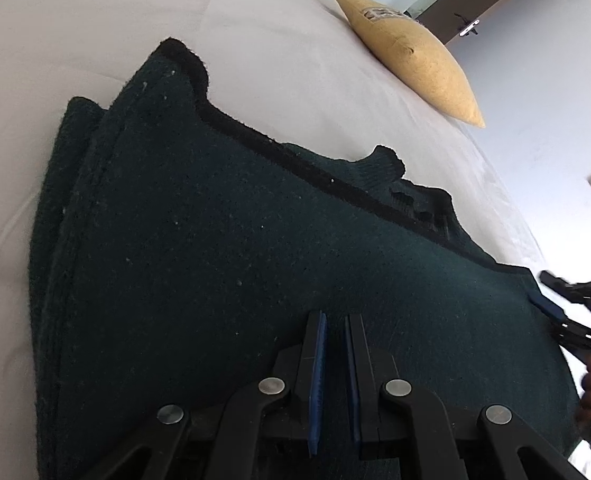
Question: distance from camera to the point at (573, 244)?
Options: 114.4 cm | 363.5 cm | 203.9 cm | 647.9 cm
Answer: 114.4 cm

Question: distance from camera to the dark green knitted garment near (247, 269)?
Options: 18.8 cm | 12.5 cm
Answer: 12.5 cm

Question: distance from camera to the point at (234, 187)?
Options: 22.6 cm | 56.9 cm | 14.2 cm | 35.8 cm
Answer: 14.2 cm

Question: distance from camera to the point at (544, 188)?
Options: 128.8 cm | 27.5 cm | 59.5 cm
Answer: 128.8 cm

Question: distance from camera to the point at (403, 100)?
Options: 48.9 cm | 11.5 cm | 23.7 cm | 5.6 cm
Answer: 48.9 cm

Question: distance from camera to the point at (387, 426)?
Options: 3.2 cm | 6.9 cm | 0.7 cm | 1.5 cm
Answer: 6.9 cm

